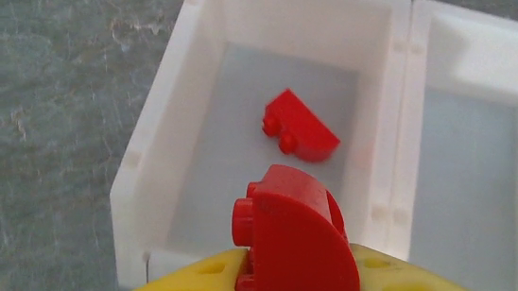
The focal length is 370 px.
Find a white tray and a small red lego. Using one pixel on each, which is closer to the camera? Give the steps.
White tray: pixel (505, 217), depth ≈ 25.0 cm
Small red lego: pixel (305, 138), depth ≈ 22.1 cm
Compare the depths: 22.1 < 25.0
Answer: small red lego
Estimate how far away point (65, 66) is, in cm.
25.8
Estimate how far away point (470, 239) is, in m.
0.243
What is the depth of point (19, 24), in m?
0.265
